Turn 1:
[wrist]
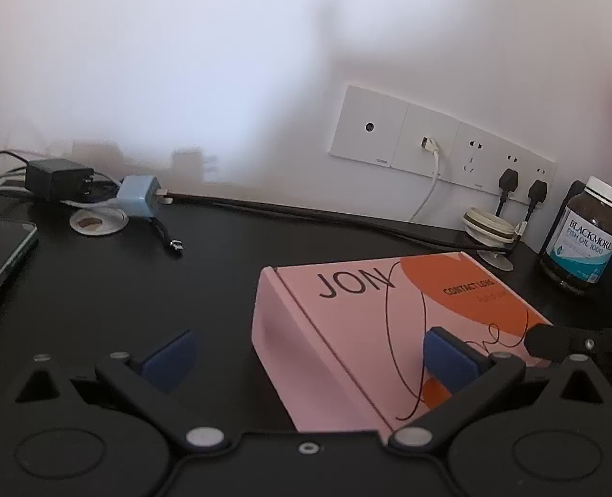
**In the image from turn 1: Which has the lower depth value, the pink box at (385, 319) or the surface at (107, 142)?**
The pink box at (385, 319).

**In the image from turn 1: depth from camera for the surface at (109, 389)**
0.077 m.

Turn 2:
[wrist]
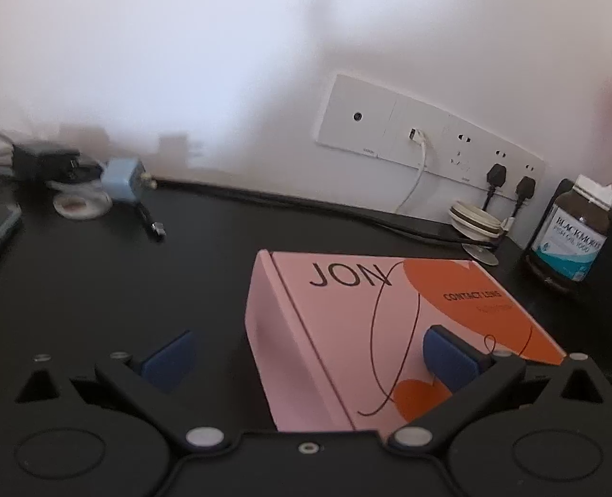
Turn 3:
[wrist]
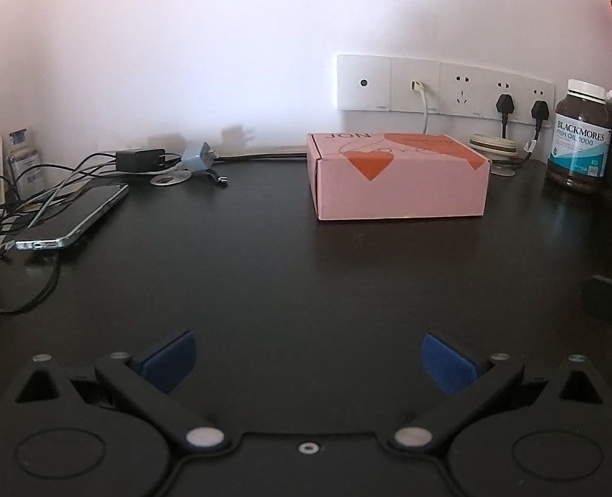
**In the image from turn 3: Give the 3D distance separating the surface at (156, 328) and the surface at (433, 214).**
0.263 m.

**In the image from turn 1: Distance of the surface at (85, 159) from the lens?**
0.357 m.

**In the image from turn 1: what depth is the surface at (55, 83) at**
0.303 m.

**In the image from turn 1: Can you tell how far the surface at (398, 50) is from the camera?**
0.379 m.

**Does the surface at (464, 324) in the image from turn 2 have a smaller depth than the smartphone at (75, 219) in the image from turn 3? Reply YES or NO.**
YES.

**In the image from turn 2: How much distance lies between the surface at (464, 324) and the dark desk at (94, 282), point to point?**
0.232 m.

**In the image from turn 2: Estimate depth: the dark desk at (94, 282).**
0.207 m.

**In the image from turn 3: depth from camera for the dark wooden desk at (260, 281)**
0.246 m.

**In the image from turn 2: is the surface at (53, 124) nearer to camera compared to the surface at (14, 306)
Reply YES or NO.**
NO.

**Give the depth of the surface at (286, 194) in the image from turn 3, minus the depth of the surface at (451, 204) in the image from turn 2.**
-0.122 m.

